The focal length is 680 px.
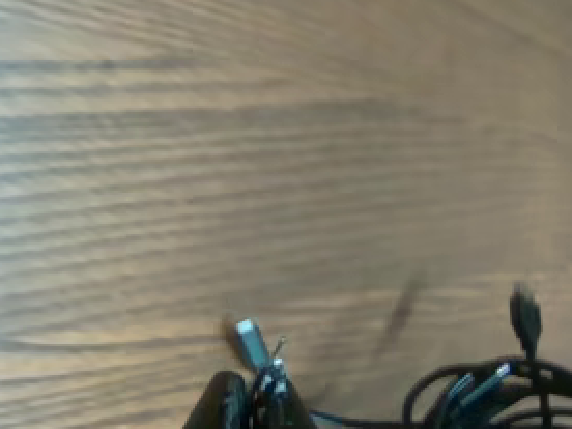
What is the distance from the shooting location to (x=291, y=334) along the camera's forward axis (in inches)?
14.41

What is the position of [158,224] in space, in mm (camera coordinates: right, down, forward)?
(-57, 4, 301)

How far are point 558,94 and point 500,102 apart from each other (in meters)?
0.130

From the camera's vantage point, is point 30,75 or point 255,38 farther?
point 255,38

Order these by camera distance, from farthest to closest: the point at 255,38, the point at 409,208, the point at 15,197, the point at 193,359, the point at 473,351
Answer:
1. the point at 473,351
2. the point at 409,208
3. the point at 255,38
4. the point at 193,359
5. the point at 15,197

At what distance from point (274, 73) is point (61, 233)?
5.83 inches

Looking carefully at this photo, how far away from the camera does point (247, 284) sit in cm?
34.2

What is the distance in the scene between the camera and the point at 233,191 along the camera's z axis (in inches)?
13.16

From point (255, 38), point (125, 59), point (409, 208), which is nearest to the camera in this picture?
point (125, 59)

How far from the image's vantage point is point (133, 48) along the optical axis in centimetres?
28.9

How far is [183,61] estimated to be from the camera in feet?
1.017

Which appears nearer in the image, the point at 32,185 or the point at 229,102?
the point at 32,185

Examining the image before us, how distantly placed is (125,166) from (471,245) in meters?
0.312

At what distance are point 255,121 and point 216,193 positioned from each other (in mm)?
46

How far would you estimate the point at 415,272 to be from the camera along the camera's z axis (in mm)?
458

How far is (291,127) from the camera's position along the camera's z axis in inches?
14.40

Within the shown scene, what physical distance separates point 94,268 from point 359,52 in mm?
220

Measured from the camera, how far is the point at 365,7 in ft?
1.369

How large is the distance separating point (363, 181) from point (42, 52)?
0.710 ft

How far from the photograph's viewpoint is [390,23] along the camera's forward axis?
1.433ft

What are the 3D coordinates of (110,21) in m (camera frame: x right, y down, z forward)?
(-0.075, -0.083, 0.281)

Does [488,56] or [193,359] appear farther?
[488,56]

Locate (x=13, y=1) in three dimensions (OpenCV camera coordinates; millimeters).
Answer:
(-104, -82, 249)
